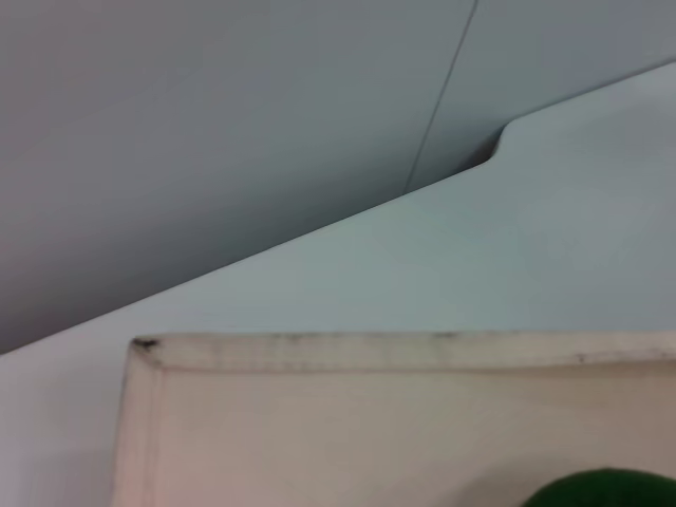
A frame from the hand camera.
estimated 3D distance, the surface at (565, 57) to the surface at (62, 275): 0.344 m
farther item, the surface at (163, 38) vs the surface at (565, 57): the surface at (565, 57)
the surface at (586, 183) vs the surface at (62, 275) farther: the surface at (586, 183)
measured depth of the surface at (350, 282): 0.339 m
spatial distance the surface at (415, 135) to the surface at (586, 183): 0.129 m
